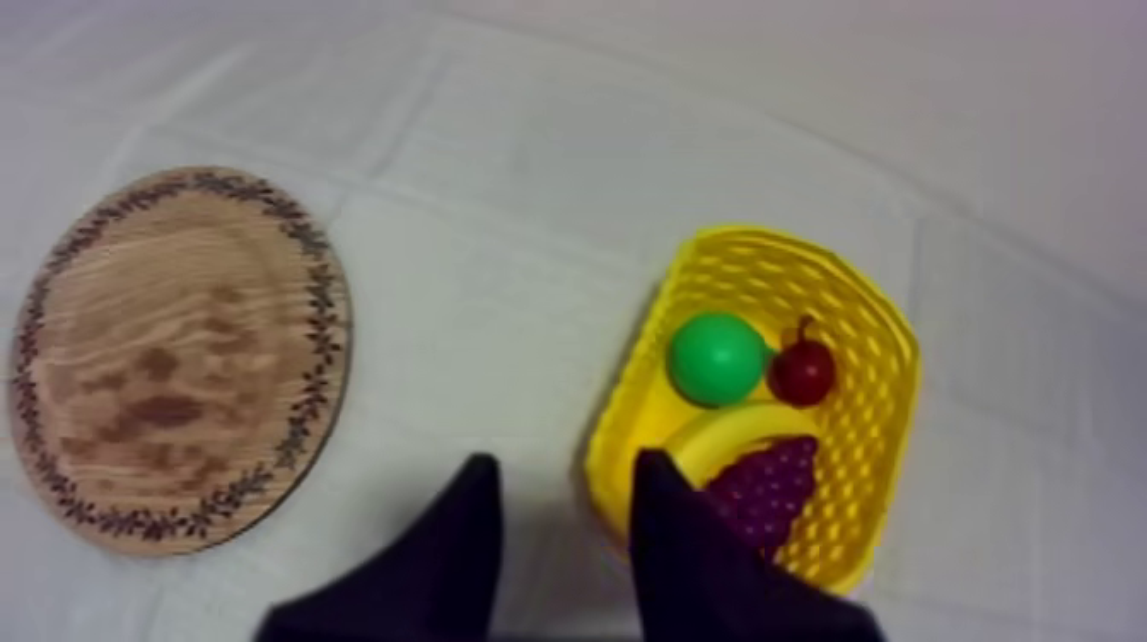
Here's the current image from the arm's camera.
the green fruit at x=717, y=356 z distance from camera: 421 millimetres
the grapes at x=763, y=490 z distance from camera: 397 millimetres
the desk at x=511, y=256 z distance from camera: 484 millimetres
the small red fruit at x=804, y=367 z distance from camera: 441 millimetres
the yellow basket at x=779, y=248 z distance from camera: 409 millimetres
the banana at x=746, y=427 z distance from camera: 423 millimetres
